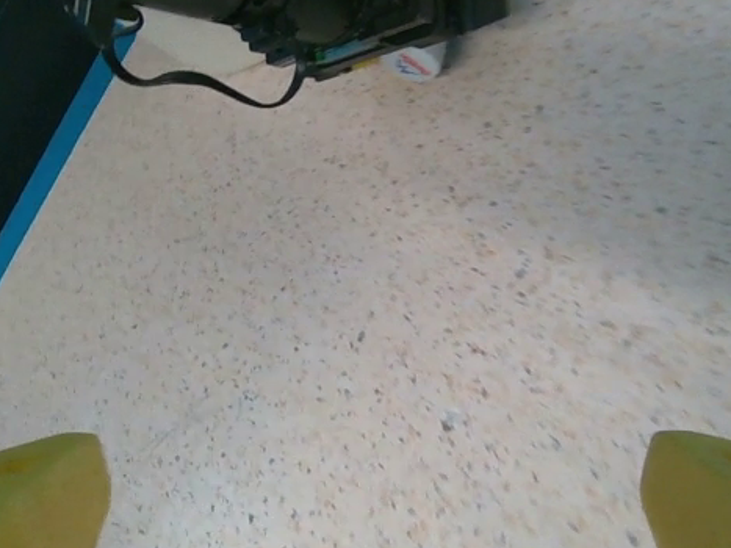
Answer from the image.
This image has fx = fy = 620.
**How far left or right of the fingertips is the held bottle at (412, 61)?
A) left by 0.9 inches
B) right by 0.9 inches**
B) right by 0.9 inches

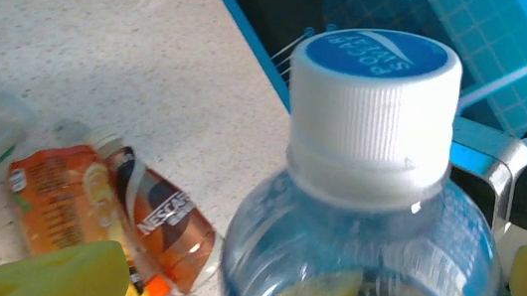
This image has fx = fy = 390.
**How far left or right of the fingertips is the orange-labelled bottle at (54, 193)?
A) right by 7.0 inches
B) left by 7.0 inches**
B) left by 7.0 inches

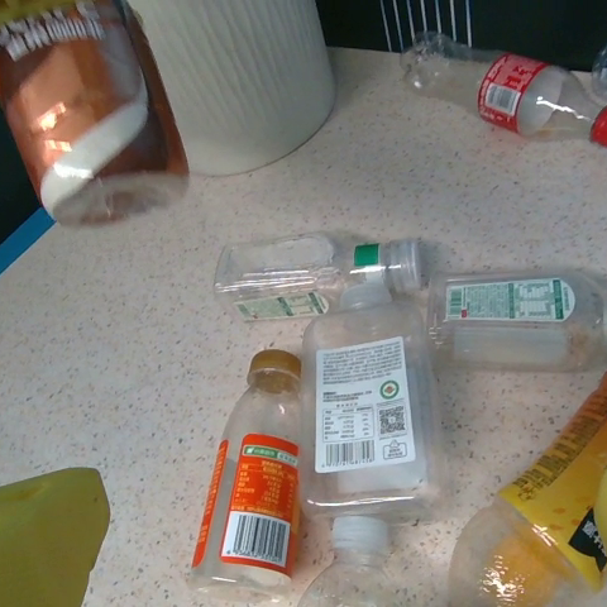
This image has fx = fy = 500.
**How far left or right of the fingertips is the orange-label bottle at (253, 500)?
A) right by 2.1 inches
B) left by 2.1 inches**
B) left by 2.1 inches

